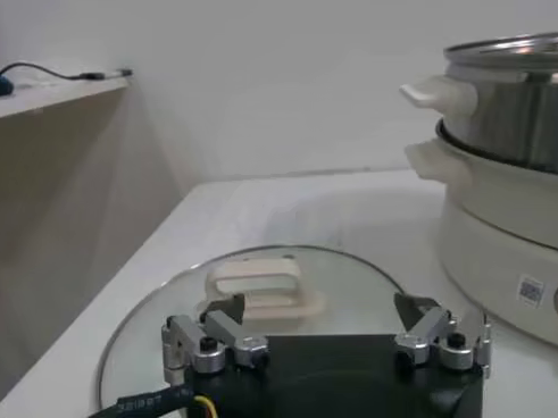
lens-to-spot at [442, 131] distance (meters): 0.334
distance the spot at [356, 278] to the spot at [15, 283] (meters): 0.850
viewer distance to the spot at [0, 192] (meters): 0.785
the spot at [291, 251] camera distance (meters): 0.451
